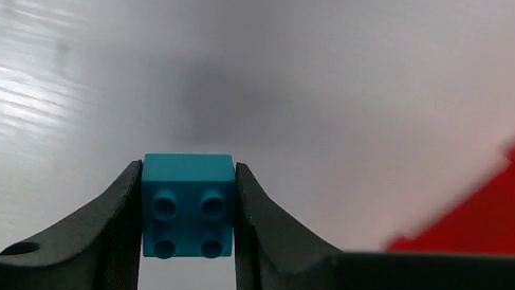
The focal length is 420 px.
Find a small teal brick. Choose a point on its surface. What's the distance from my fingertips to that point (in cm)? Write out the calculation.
Where the fingertips would meet: pixel (191, 169), depth ≈ 14.9 cm
Small teal brick: pixel (186, 204), depth ≈ 13.0 cm
Ahead = object depth − fingertip depth = 13.0 − 14.9 = -1.9 cm
Right of the fingertips ≈ -0.1 cm
Down from the fingertips ≈ 0.9 cm
Total distance = √(ahead² + right² + down²) = √((-1.9)² + (-0.1)² + 0.9²) = 2.1 cm
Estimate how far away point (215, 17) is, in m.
0.178
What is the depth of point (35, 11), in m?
0.165
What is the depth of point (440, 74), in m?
0.208
